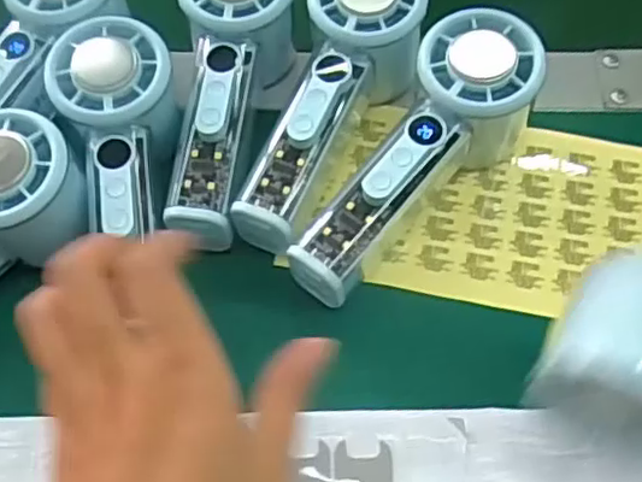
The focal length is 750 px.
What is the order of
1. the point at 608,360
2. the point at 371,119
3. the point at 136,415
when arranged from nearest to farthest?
the point at 136,415 → the point at 608,360 → the point at 371,119

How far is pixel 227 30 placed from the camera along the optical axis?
369mm

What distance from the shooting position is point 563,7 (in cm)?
69.1

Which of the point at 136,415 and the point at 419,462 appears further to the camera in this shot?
the point at 419,462

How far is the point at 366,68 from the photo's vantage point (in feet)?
1.217

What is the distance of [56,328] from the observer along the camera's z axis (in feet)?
0.807

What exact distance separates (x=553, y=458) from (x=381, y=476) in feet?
0.246

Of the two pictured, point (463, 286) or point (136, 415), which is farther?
point (463, 286)

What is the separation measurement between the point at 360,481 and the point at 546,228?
15.6 centimetres

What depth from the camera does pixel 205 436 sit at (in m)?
0.230

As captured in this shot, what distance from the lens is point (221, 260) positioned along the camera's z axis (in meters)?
0.366

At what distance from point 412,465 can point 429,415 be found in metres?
0.025

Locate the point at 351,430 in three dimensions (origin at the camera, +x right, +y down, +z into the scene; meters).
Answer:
(0.013, 0.084, 0.327)

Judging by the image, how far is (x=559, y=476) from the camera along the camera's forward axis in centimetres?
31.8

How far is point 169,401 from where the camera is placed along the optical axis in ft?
0.750

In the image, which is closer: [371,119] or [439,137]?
[439,137]

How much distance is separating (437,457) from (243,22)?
224 millimetres

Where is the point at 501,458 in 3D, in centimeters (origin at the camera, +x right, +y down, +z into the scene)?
(7.8, 9.4, 32.0)

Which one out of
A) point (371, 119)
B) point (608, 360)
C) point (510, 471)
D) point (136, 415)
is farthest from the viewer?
point (371, 119)

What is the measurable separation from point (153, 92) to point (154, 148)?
0.126 feet

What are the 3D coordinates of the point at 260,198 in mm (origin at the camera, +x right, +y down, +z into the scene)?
(-28, -19, 344)

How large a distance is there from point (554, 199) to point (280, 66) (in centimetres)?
16.0

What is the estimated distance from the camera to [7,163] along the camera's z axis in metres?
0.319
